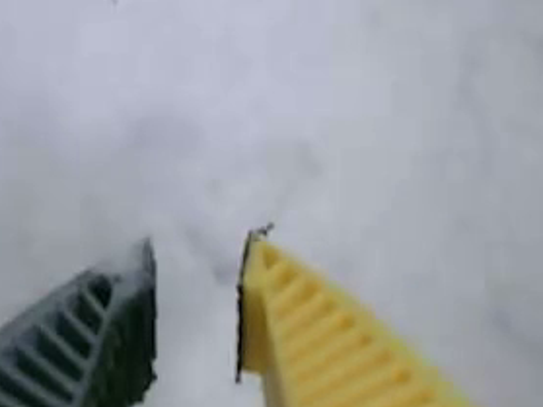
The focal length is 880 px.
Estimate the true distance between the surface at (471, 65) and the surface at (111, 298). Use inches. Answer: 3.0 inches
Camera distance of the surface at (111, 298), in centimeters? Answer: 11.7 centimeters
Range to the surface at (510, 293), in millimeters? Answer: 151 millimeters
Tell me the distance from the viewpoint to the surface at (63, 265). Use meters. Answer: 0.154 meters
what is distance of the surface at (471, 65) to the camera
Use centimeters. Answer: 15.3 centimeters
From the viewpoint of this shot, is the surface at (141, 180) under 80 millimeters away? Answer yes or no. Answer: no
